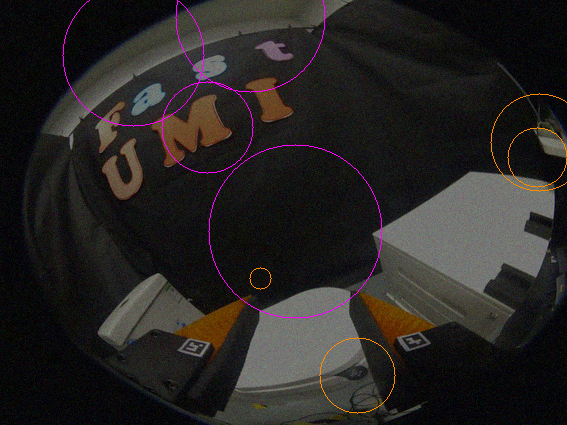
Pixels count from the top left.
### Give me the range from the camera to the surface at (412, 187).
approx. 937 mm

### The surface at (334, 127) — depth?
approx. 902 mm

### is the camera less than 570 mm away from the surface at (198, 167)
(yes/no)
no

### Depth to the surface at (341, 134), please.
approx. 911 mm

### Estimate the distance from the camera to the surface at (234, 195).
approx. 946 mm

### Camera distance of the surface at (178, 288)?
approx. 1102 mm

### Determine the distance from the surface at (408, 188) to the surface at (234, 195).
approx. 973 mm

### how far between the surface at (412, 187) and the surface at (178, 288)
approx. 1681 mm

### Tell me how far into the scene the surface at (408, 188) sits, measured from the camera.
approx. 955 mm

